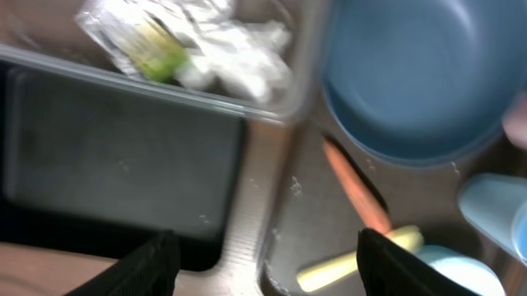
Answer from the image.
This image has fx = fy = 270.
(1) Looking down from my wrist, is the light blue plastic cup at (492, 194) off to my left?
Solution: No
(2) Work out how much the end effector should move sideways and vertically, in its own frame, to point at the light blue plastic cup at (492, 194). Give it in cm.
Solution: Right by 23.5 cm, then down by 9.1 cm
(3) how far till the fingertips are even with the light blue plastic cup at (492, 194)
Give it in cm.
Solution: 15.5 cm
